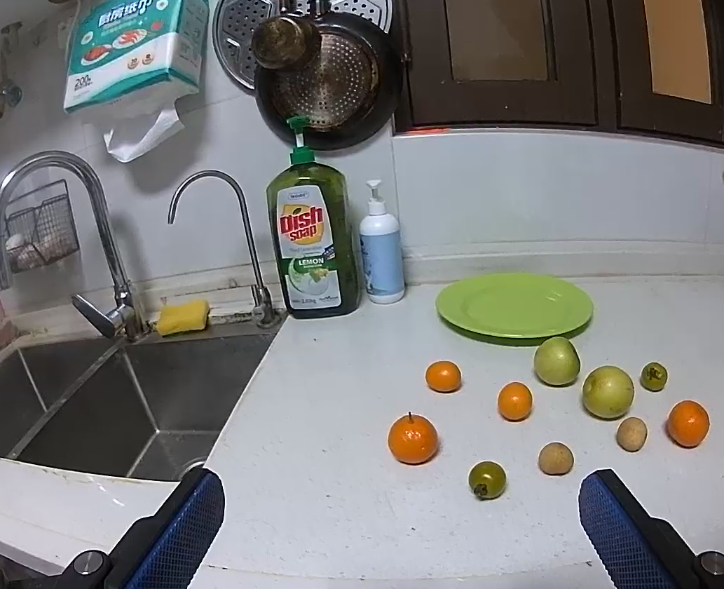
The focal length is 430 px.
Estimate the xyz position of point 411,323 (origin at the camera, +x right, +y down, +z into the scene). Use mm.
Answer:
(69, 40, 594)

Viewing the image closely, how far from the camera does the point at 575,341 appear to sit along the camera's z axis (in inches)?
19.21

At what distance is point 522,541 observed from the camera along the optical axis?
245 mm

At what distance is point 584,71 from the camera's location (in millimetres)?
628

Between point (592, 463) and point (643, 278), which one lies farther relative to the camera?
point (643, 278)

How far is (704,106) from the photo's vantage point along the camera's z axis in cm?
59.7

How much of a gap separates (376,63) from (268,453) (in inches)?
21.21

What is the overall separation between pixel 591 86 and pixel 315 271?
58.9 centimetres

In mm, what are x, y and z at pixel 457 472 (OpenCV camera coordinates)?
(76, 143, 320)

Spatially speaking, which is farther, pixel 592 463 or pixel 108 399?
pixel 108 399

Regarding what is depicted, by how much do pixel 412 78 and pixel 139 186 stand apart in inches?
20.85

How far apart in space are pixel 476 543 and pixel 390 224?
466 millimetres

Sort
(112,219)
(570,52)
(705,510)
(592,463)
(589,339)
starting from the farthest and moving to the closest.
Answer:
(112,219) > (570,52) > (589,339) > (592,463) > (705,510)

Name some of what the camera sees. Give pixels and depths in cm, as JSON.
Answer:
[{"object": "white tiled wall", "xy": [547, 202], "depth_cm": 66.6}]

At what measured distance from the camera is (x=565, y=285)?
605mm

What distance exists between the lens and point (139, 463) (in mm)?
687

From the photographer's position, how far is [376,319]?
2.033 ft

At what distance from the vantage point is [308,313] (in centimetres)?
64.7
